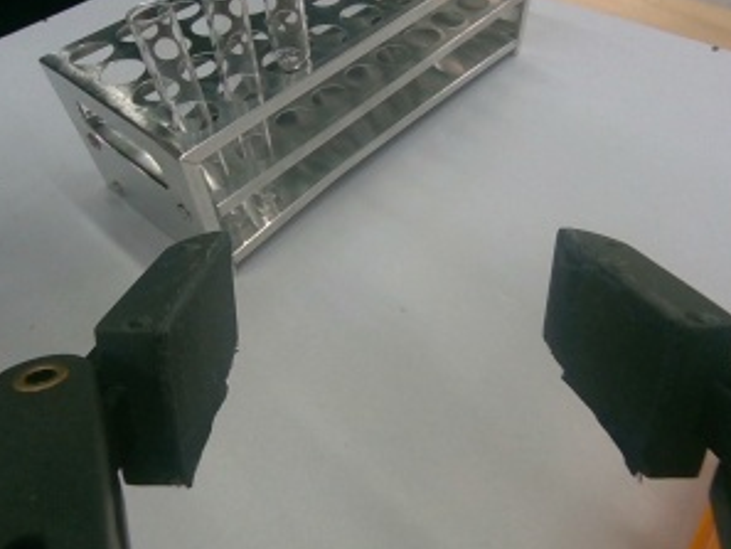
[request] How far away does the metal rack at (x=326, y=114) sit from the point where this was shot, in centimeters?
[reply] 24.0 cm.
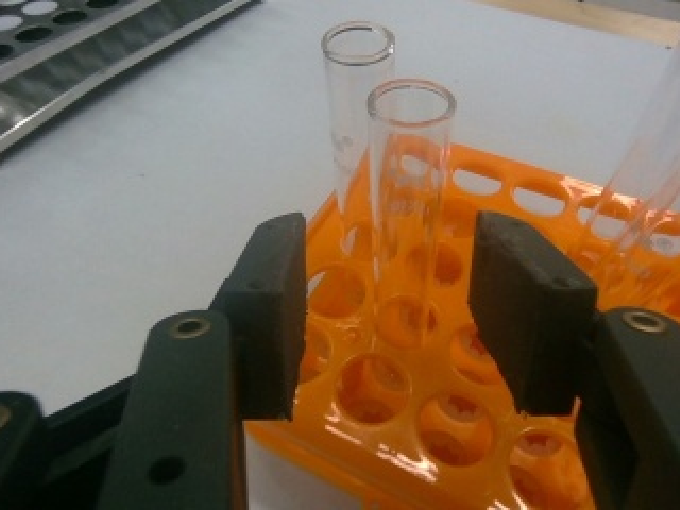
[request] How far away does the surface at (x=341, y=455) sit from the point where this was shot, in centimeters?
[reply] 11.0 cm.
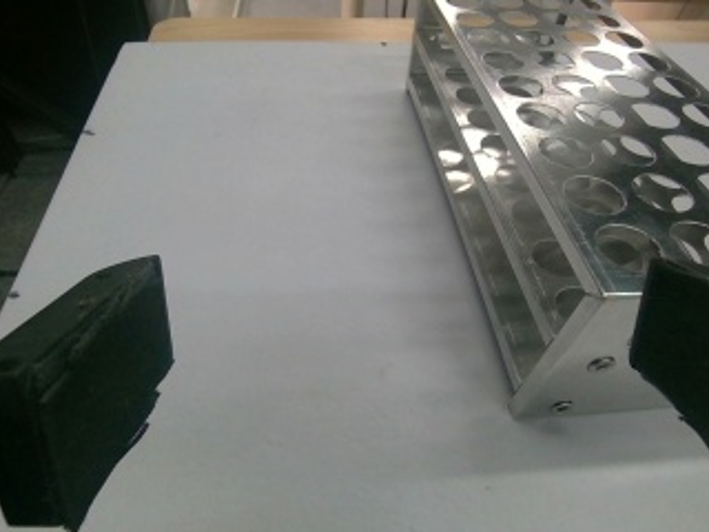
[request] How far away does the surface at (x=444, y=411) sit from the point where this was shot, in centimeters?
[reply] 18.0 cm.
